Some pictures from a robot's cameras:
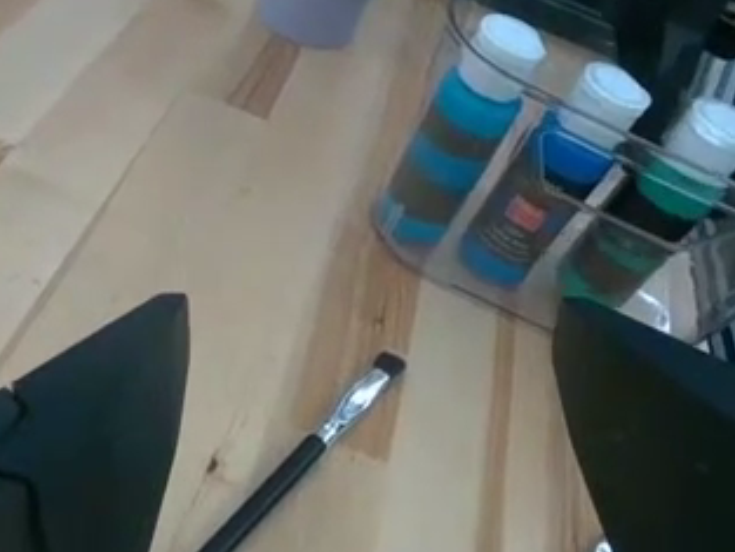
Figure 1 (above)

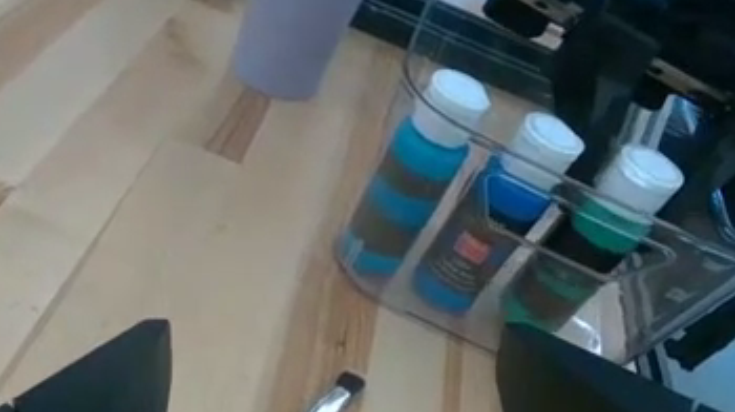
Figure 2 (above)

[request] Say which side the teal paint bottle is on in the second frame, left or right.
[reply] right
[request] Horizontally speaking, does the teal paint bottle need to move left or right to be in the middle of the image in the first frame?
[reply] left
